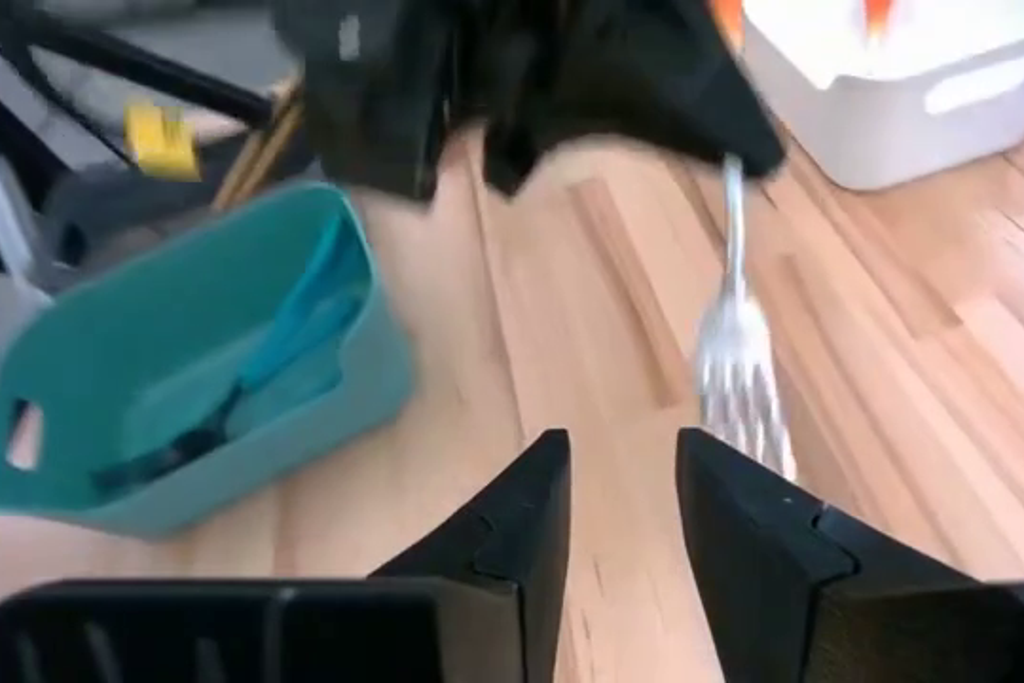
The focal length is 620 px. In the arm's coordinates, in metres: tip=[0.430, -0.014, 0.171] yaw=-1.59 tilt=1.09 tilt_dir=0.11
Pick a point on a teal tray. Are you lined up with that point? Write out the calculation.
Teal tray: at (86, 361)
Where the gripper would land, going straight down: (698, 679)
Offset right in the image ~ -0.331 m
Offset up in the image ~ 0.168 m
Image right, in the arm's axes = (cos(yaw), sin(yaw)) = (cos(-1.59), sin(-1.59)) = (-0.019, -1.000)
Image up, in the arm's axes = (-sin(yaw), cos(yaw)) = (1.000, -0.019)
Move = offset right * image right + offset up * image up = -0.331 * (-0.019, -1.000) + 0.168 * (1.000, -0.019) = (0.174, 0.328) m
Goal = tip + move = (0.430, -0.014) + (0.174, 0.328) = (0.604, 0.314) m
Length of the move = sqrt(0.174**2 + 0.328**2) = 0.371 m
Lined up (within 0.02 m)? 0.371 >= 0.02, so no
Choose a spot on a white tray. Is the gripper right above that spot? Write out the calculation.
White tray: at (930, 86)
Where the gripper would land, going straight down: (698, 679)
Offset right in the image ~ 0.158 m
Offset up in the image ~ 0.255 m
Image right, in the arm's axes = (cos(yaw), sin(yaw)) = (cos(-1.59), sin(-1.59)) = (-0.019, -1.000)
Image up, in the arm's axes = (-sin(yaw), cos(yaw)) = (1.000, -0.019)
Move = offset right * image right + offset up * image up = 0.158 * (-0.019, -1.000) + 0.255 * (1.000, -0.019) = (0.252, -0.163) m
Goal = tip + move = (0.430, -0.014) + (0.252, -0.163) = (0.682, -0.177) m
Length of the move = sqrt(0.252**2 + (-0.163)**2) = 0.300 m
Lined up (within 0.02 m)? 0.300 >= 0.02, so no
